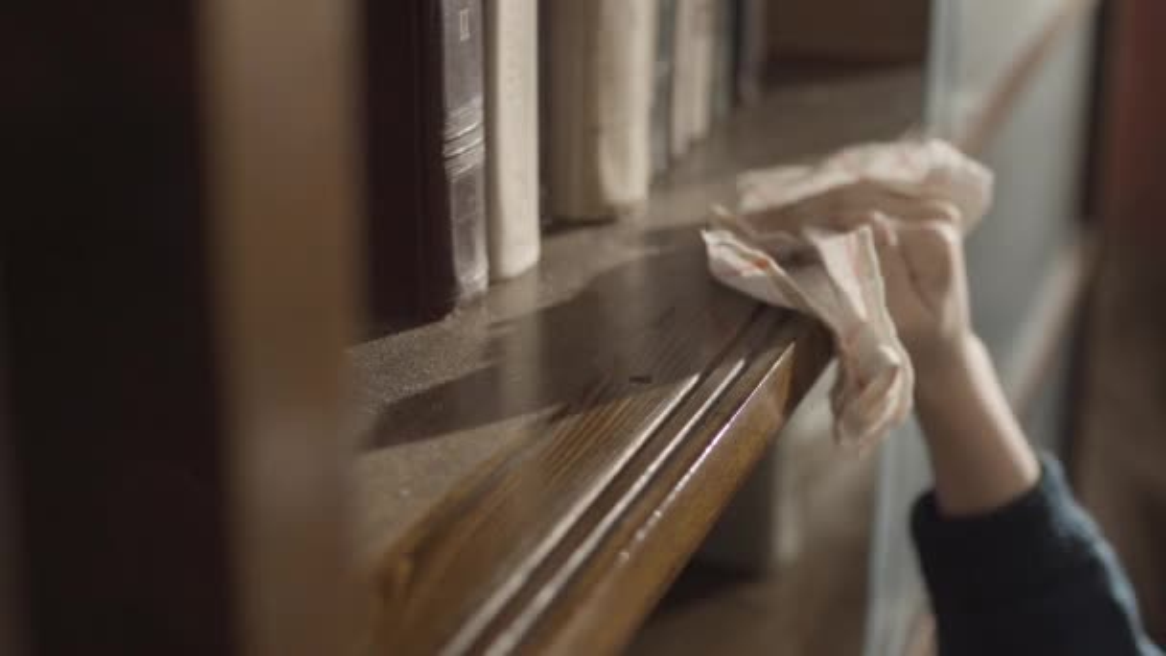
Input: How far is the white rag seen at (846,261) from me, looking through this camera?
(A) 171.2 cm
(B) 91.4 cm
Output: A
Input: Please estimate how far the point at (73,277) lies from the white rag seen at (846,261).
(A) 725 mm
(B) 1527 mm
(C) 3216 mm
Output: A
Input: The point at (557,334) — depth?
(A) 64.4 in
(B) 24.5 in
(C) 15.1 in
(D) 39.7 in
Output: A
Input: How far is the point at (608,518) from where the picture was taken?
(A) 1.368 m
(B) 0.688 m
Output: A
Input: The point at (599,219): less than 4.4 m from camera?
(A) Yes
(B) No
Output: A
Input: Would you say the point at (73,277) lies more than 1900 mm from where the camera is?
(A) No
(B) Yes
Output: A
